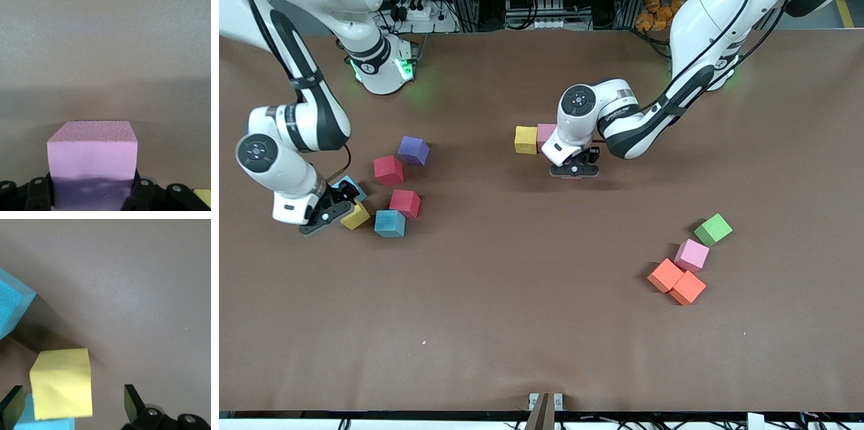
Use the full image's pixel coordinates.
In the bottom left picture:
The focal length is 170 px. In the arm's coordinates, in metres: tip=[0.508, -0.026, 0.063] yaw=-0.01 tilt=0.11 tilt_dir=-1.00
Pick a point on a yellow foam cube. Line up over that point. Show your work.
Yellow foam cube: at (61, 383)
Where the gripper would land: (74, 382)
Offset right in the picture: about -0.013 m
Offset up in the picture: about 0.000 m
Picture right, in the arm's axes = (cos(yaw), sin(yaw)) = (cos(-0.01), sin(-0.01)) = (1.000, -0.010)
Picture up, in the arm's axes = (-sin(yaw), cos(yaw)) = (0.010, 1.000)
Move = offset right * picture right + offset up * picture up = -0.013 * (1.000, -0.010) + 0.000 * (0.010, 1.000) = (-0.013, 0.000) m
New position = tip + move = (0.508, -0.026) + (-0.013, 0.000) = (0.495, -0.026) m
Length of the move = sqrt((-0.013)^2 + 0.000^2) = 0.013 m
Lined up to begin with (within 0.02 m)? 0.013 < 0.02, so yes
